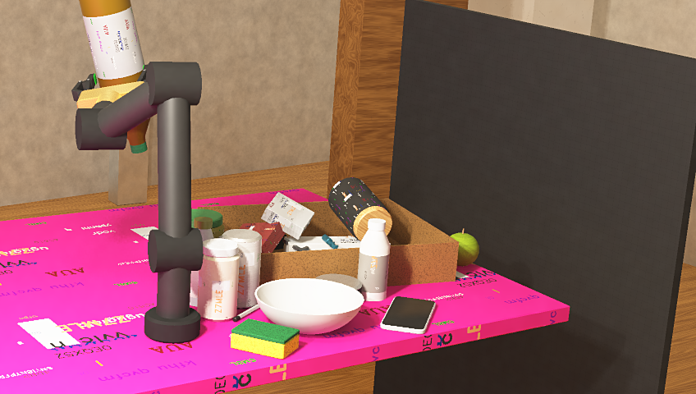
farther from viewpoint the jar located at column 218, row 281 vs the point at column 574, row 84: the point at column 574, row 84
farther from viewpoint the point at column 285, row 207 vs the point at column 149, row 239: the point at column 285, row 207
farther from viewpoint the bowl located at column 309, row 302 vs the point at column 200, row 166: the point at column 200, row 166
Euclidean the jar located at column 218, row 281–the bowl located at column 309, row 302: 0.17 m
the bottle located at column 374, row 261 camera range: 2.25 m
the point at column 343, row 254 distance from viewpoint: 2.30 m
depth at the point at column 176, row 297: 2.01 m
